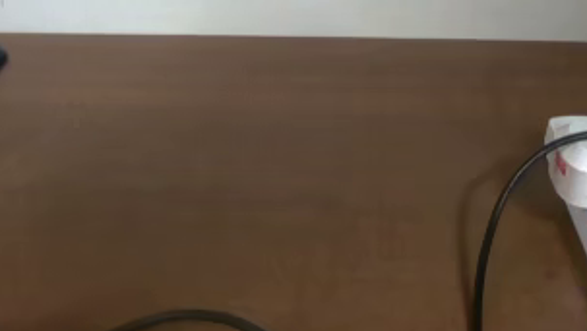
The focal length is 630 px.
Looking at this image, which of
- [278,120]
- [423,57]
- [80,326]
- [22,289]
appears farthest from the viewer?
[423,57]

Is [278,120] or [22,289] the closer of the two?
[22,289]

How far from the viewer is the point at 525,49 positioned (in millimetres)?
591

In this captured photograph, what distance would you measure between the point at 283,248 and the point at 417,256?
76 millimetres

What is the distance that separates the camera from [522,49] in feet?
1.940

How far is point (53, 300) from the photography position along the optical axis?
338mm

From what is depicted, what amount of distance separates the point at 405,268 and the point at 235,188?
4.94 inches

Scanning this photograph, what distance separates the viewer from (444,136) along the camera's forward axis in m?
0.465

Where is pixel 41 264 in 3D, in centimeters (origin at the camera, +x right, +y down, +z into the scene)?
(-14.3, 5.5, 36.0)

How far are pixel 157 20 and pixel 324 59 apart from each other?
182mm

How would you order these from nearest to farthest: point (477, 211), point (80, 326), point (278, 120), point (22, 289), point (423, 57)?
point (80, 326)
point (22, 289)
point (477, 211)
point (278, 120)
point (423, 57)

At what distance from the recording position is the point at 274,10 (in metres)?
0.615

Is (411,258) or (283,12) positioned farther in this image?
(283,12)

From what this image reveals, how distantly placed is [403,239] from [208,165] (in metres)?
0.146

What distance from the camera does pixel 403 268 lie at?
0.353 m

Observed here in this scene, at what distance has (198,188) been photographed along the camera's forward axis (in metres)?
0.417

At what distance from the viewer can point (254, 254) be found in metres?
0.365

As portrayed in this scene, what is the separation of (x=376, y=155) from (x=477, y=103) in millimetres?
116

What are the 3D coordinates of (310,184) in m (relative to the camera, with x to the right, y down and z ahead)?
(0.012, 0.012, 0.419)

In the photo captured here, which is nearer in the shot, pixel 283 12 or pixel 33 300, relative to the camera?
pixel 33 300

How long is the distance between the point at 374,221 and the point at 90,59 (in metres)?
0.347

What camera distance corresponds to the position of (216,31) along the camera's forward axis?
24.88 inches

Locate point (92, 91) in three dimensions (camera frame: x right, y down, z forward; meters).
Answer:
(-0.173, -0.064, 0.535)
